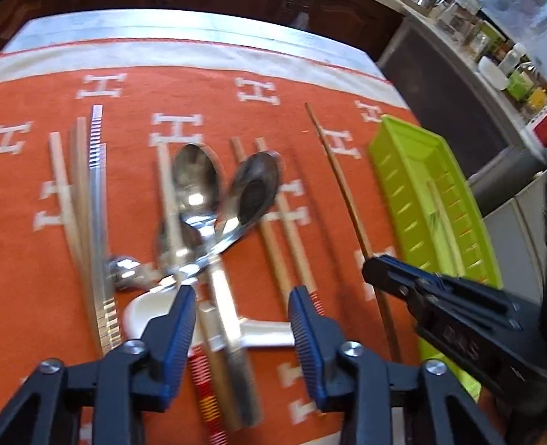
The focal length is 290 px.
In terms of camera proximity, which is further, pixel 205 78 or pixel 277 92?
pixel 277 92

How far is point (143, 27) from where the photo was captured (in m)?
0.317

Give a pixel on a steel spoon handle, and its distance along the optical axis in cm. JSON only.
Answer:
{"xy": [226, 302], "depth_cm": 17.6}

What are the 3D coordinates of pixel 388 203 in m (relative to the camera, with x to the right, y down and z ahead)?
(0.123, -0.020, 0.289)

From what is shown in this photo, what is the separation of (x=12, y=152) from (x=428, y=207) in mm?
445

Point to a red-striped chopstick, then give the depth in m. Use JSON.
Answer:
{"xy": [208, 391], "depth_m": 0.141}

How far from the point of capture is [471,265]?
0.277 metres

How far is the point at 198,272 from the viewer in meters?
0.181

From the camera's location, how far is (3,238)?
0.142 meters

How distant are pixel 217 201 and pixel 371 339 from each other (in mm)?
164

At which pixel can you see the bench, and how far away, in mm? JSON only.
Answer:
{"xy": [194, 31], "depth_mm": 345}

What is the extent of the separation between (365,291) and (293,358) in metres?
0.086

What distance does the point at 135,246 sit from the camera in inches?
7.13

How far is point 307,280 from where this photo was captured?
8.41 inches

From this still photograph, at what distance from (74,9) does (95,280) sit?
33.30 inches

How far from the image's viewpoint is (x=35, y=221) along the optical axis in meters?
0.158

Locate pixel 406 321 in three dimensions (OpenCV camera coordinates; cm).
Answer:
(12.2, 8.8, 23.0)

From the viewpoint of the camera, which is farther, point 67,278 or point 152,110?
point 152,110

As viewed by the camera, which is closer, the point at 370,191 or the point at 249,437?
the point at 249,437

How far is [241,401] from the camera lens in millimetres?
144
